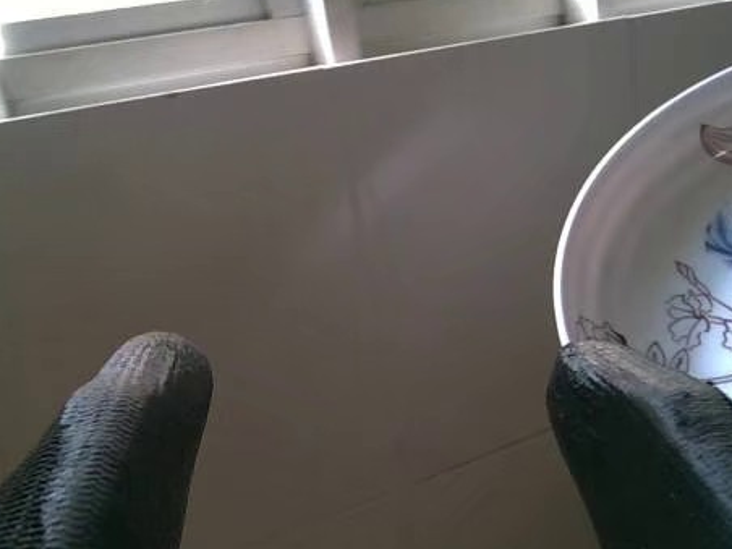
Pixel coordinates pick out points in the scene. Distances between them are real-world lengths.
Q1. How far does the spot at pixel (559,389) sit from the spot at pixel (5,17)? No need to be exact. Reply in plain English.
A1. Somewhere around 37 cm.

Q2. Does the spot at pixel (318,548) appear closer to the camera than the spot at pixel (646,180) in this picture? Write 1 for yes and 0 for no.
A2. 0

Q3. Of the two, the spot at pixel (52,151) and the spot at pixel (684,133), which is closest to the camera? Reply in plain English.
A3. The spot at pixel (684,133), I think.

Q4. hey which is further back, the spot at pixel (174,214) or the spot at pixel (559,389)
Reply in plain English.
A4. the spot at pixel (174,214)

Q5. Estimate how far from the lens the spot at pixel (5,17) is. No need to be exact. Reply in plain English.
A5. Close to 35 cm.

